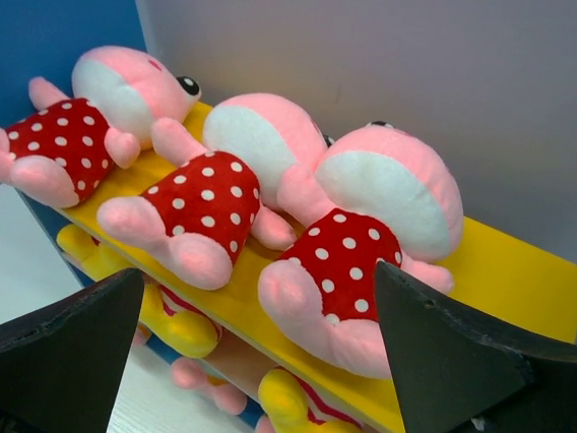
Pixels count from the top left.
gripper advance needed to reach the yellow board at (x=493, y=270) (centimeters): 9.1
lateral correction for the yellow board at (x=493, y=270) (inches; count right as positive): 7.1
